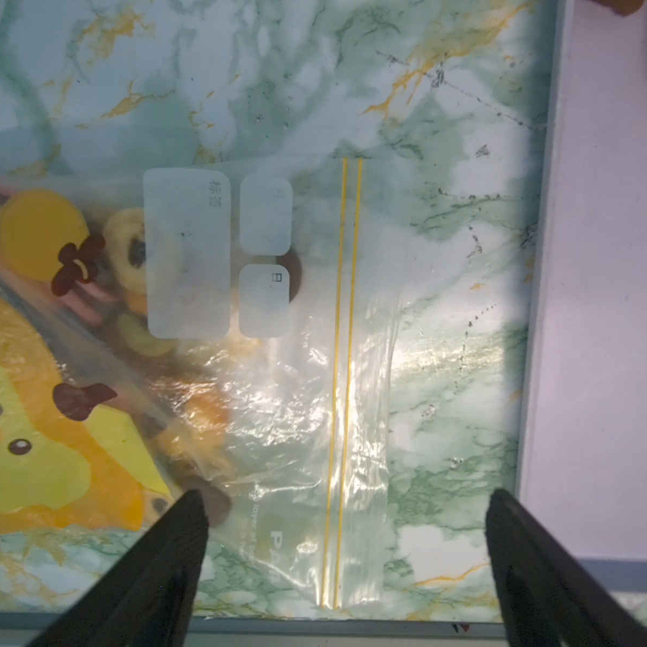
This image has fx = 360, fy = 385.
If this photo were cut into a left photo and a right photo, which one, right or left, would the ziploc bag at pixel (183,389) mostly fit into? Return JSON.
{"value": "left"}
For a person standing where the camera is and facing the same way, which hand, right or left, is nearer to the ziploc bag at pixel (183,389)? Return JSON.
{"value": "left"}
